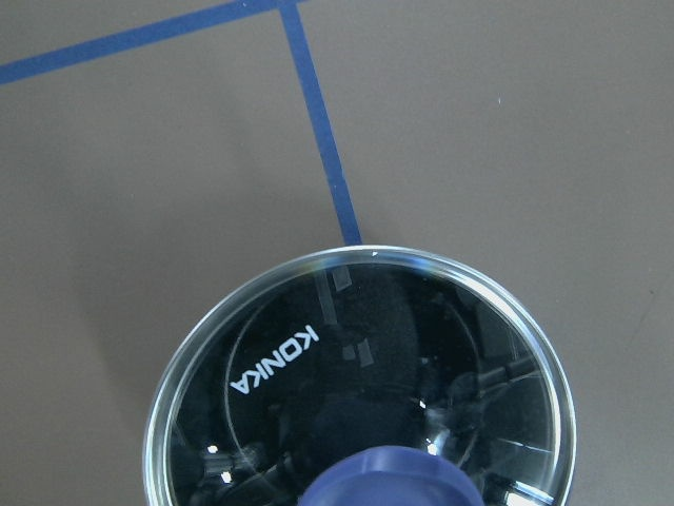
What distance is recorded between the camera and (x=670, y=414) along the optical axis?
0.992ft

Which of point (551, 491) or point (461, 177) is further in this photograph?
point (461, 177)

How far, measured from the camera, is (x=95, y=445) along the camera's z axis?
284mm

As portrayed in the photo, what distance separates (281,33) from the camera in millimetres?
272

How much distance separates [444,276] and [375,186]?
7.9 centimetres

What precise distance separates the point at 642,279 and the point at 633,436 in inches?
3.86

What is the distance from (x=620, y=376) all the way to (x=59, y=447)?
13.28 inches

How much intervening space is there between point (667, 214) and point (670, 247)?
0.065 ft

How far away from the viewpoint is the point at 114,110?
27.0 centimetres

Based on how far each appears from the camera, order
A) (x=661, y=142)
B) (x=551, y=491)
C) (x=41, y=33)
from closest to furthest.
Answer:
(x=551, y=491), (x=41, y=33), (x=661, y=142)

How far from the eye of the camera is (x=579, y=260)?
0.957 feet

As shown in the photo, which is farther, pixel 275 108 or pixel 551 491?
pixel 275 108

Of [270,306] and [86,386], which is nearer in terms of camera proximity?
[270,306]

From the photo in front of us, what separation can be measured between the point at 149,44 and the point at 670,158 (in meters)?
0.308

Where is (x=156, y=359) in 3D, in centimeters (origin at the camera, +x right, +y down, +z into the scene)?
(-10.4, 6.0, 28.2)

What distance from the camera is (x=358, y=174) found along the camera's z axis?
280mm

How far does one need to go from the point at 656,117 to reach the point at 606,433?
19.3cm

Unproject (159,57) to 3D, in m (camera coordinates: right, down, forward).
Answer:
(-0.098, -0.109, 0.270)

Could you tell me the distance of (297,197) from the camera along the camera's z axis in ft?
0.916

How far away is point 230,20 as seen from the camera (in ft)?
0.886

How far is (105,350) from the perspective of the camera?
0.280 metres

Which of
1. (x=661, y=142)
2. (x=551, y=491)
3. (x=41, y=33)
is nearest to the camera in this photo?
(x=551, y=491)

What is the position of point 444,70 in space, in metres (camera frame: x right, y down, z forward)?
(0.062, -0.105, 0.279)
